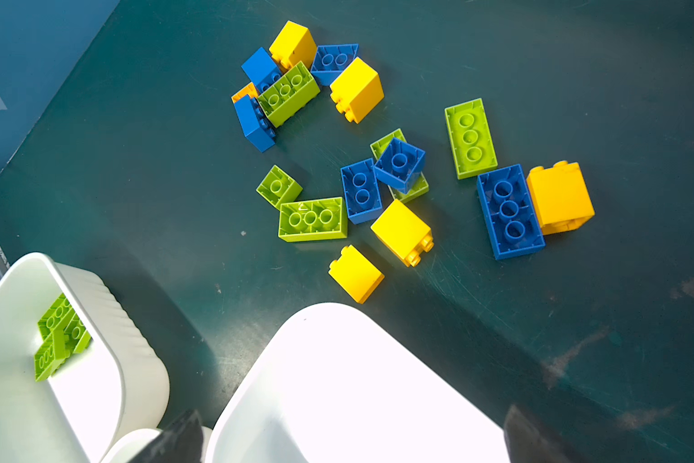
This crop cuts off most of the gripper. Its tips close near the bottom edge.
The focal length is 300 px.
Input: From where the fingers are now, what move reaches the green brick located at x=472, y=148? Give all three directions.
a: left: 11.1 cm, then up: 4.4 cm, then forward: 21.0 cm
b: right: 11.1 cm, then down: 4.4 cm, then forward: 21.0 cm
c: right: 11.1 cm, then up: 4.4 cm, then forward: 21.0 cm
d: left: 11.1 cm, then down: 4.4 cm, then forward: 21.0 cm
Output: c
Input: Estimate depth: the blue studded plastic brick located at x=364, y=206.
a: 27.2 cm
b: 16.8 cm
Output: a
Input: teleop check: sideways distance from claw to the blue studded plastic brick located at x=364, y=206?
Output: Right: 1.8 cm.
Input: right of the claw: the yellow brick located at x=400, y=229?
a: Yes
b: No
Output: a
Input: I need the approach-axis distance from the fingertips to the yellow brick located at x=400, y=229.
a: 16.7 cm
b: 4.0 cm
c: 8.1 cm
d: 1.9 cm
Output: a
